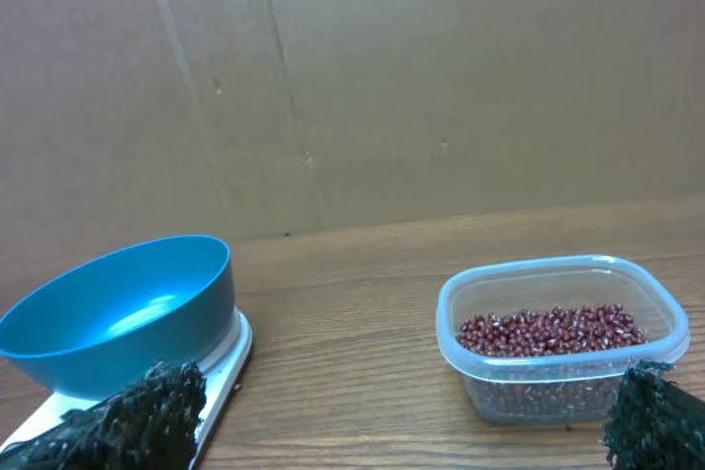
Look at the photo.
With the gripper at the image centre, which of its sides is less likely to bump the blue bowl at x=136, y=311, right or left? Right
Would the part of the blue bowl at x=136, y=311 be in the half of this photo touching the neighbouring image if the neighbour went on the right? No
